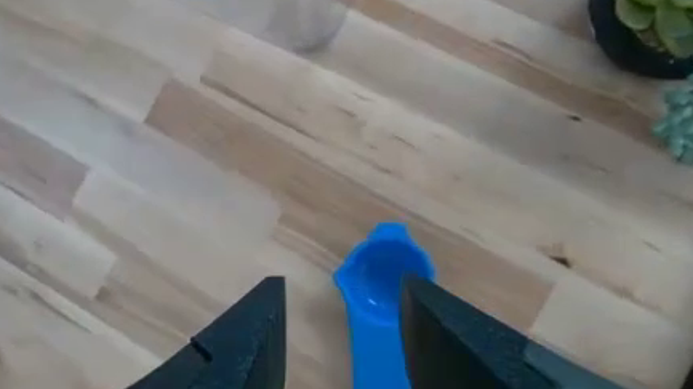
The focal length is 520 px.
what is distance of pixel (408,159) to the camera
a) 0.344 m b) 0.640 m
a)
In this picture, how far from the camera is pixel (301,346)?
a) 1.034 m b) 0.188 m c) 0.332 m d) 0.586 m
c)
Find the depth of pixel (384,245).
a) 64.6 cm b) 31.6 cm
b)
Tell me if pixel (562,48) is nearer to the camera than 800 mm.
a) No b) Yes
b)
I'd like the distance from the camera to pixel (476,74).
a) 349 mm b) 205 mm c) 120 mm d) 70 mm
a)
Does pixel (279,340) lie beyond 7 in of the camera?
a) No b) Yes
a)
